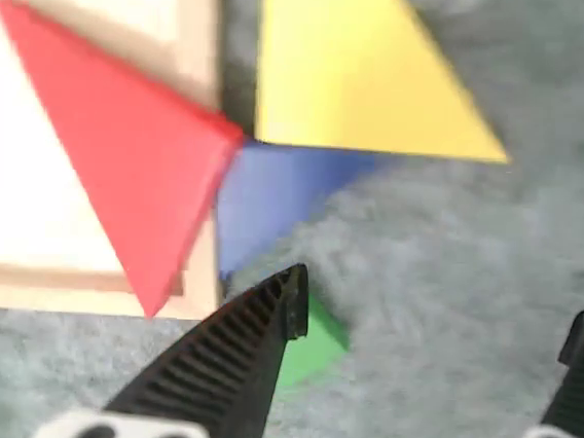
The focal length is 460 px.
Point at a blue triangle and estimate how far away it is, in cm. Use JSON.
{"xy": [274, 188], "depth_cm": 14.2}
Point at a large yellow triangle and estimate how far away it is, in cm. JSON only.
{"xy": [356, 76], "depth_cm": 12.2}
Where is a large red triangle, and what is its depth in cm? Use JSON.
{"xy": [150, 155], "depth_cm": 12.7}
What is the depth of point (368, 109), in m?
0.125
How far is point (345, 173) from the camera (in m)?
0.140
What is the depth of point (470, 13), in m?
0.123
